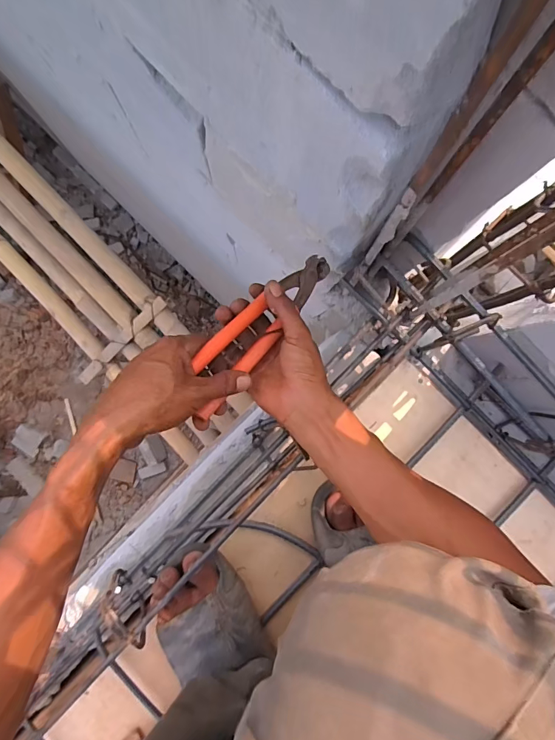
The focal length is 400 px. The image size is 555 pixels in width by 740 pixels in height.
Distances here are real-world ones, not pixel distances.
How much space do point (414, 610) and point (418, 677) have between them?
0.021 metres

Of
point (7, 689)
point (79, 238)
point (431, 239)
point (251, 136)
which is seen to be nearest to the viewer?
point (7, 689)

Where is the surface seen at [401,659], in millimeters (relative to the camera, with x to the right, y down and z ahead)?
(39, 90, 125)

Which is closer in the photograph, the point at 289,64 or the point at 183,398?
the point at 289,64

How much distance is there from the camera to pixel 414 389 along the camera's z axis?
0.548 metres

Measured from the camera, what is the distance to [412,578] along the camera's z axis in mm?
153

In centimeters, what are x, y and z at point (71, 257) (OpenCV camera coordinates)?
(-61.5, -33.6, 119.9)

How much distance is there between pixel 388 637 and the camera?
132mm

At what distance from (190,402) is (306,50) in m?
0.260

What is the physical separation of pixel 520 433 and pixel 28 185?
1386mm

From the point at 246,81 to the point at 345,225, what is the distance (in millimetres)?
140

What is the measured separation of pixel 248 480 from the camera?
57.5 cm

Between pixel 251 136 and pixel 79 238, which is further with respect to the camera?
pixel 79 238

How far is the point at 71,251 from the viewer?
1.205 meters

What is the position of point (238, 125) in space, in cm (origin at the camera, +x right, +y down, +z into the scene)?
(-3.7, -23.2, 38.2)

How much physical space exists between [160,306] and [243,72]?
0.927 m

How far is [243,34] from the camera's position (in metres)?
0.269

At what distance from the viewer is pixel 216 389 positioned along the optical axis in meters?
0.366

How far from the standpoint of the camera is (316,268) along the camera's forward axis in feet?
1.485

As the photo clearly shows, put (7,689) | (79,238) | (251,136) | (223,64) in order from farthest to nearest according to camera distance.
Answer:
(79,238)
(251,136)
(223,64)
(7,689)

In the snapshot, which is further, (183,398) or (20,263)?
(20,263)

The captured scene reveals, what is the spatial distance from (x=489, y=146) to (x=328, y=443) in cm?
26.8

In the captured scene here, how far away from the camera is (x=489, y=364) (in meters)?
0.545
